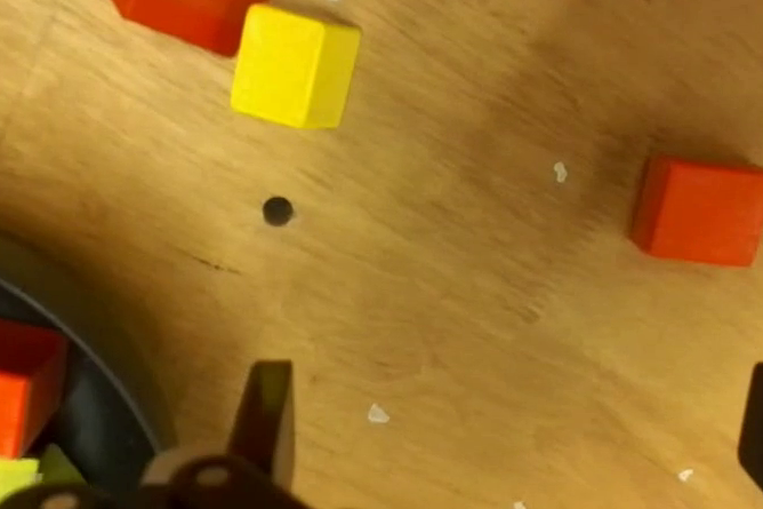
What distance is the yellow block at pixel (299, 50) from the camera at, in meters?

0.219

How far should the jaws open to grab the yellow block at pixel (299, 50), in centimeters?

3.3

